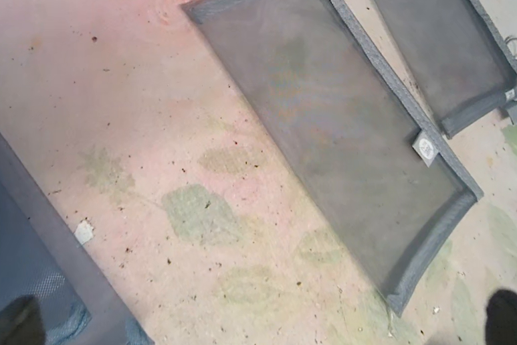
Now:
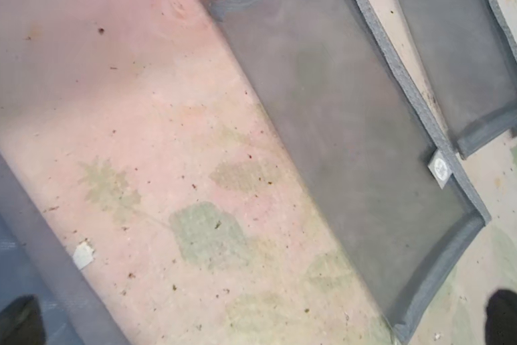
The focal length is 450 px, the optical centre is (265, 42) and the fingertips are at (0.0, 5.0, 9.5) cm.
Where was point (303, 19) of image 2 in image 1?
[280, 19]
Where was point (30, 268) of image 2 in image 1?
[36, 242]
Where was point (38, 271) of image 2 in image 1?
[43, 244]
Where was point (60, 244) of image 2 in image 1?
[63, 222]
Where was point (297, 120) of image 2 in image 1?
[280, 109]
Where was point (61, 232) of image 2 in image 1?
[64, 212]
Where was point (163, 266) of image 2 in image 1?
[157, 242]
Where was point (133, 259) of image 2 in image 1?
[129, 236]
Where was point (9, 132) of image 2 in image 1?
[16, 127]
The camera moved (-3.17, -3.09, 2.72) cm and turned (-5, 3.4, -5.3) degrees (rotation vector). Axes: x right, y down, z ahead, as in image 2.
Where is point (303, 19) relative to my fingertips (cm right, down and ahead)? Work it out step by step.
Same point in image 1: (280, 19)
Lens distortion: small
Without the rotation = (280, 19) rotated by (5, -3.4, 5.3) degrees = (257, -20)
Parallax in x = 257 − 303 = -46 px
Pixels from centre = 257 − 265 = -8 px
Depth = (focal length × move right − pixels from centre × move ahead) ÷ parallax = (450 × (-3.17) − (-8) × 2.72) ÷ (-46) = (-1426.5 − (-21.76)) ÷ (-46) = -1404.74 ÷ (-46) = 30.5 cm
Right of the camera = (x − centre x) × depth ÷ focal length = (303 − 265) × 30.5 ÷ 450 = 2.6 cm
Down from the camera = (y − centre y) × depth ÷ focal length = (19 − 42) × 30.5 ÷ 450 = -1.6 cm
Offset = (right, down, depth) − fingertips = (2.6, -1.6, 30.5) − (0.0, 5.0, 9.5) = (2.6, -6.6, 21.0) cm
Between the fingers? no
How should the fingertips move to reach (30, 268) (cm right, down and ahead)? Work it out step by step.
Same point in image 1: (36, 242)
Lens distortion: small
Without the rotation = (36, 242) rotated by (5, -3.4, 5.3) degrees = (-6, 180)
Parallax in y = 180 − 268 = -88 px
Pixels from centre = 180 − 42 = 138 px
Depth = (focal length × move down − pixels from centre × move ahead) ÷ parallax = (450 × (-3.09) − 138 × 2.72) ÷ (-88) = (-1390.5 − 375.36) ÷ (-88) = -1765.86 ÷ (-88) = 20.1 cm
Right of the camera ≈ -10.5 cm
Down from the camera ≈ 9.3 cm
Offset = (right, down, depth) − fingertips = (-10.5, 9.3, 20.1) − (0.0, 5.0, 9.5) = (-10.5, 4.3, 10.6) cm
Between the fingers? no
